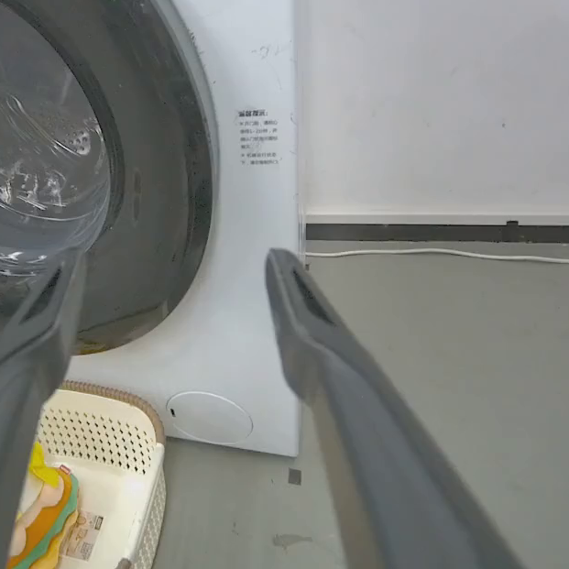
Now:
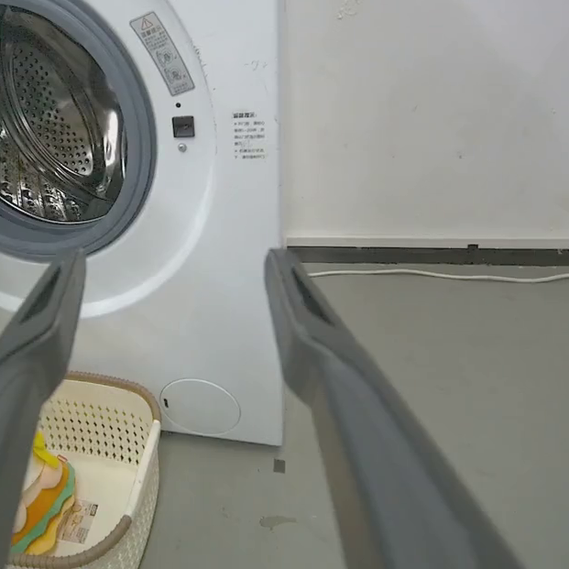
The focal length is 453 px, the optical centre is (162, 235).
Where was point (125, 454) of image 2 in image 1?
[130, 464]
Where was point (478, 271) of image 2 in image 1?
[518, 250]
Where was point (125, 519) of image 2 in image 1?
[123, 561]
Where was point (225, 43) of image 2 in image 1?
[227, 24]
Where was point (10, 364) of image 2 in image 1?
on the gripper
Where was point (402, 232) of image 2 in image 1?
[434, 208]
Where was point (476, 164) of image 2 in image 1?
[522, 133]
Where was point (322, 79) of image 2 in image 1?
[347, 39]
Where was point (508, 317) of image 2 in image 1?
[549, 305]
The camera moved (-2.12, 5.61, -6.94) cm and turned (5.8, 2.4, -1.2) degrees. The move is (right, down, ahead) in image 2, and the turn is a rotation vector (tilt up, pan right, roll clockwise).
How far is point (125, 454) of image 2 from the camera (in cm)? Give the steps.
Match in image 1: (130, 464)
Lens distortion: small
Corrected for the turn = (130, 464) rotated by (-5.8, -2.4, 1.2) degrees = (103, 525)
Shift in y = 525 - 454 = 71 px
Pixels from centre = 525 - 235 = 290 px
Depth = (focal length * move down - pixels from centre * move ahead) / shift = (453 * 5.61 - 290 * (-6.94)) / 71 = (2541.33 - (-2012.6)) / 71 = 4553.93 / 71 = 64.1 cm
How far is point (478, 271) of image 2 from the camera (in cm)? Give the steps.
Match in image 1: (518, 250)
Lens distortion: too large to triangulate
Estimated depth ≈ 96.2 cm
